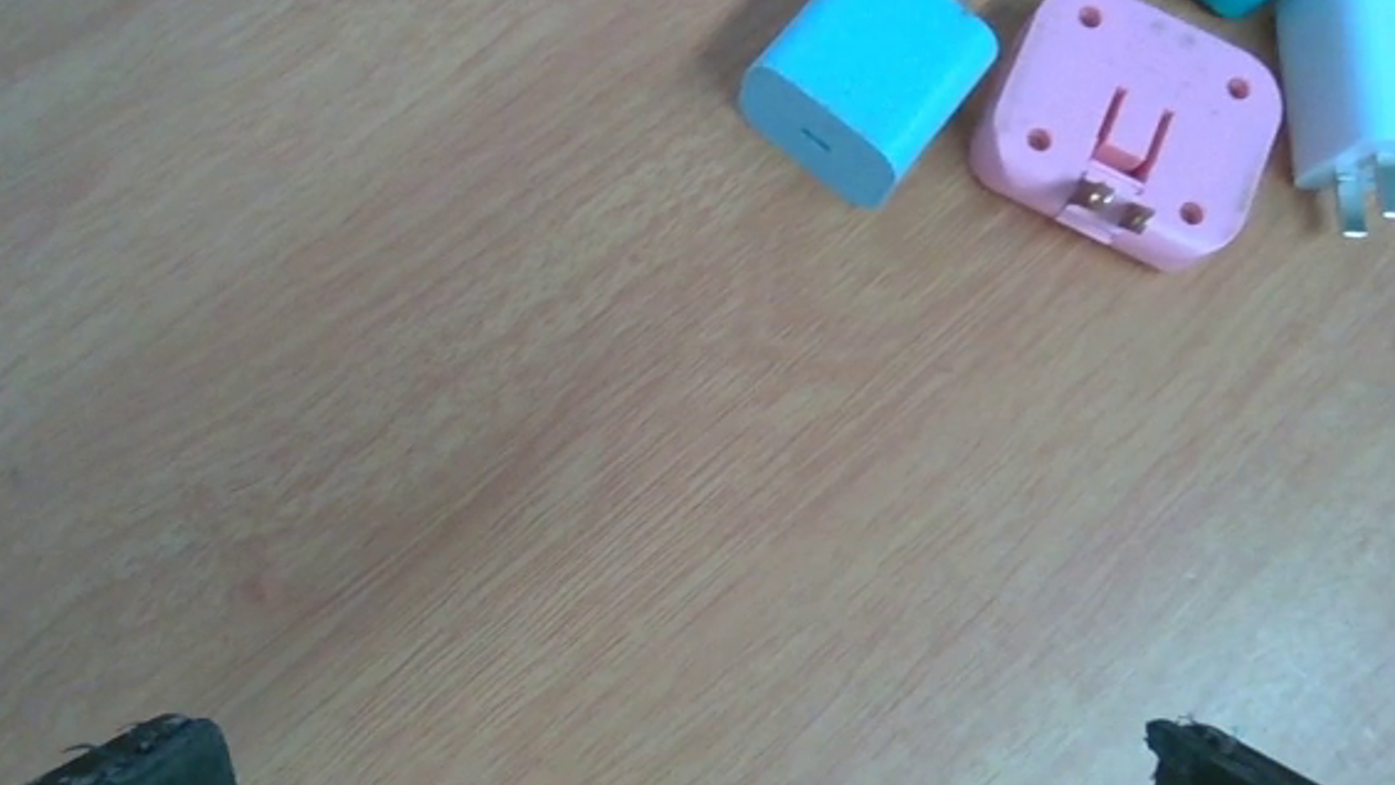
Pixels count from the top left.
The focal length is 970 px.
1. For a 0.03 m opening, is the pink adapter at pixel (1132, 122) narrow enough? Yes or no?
No.
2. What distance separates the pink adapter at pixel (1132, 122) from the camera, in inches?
9.0
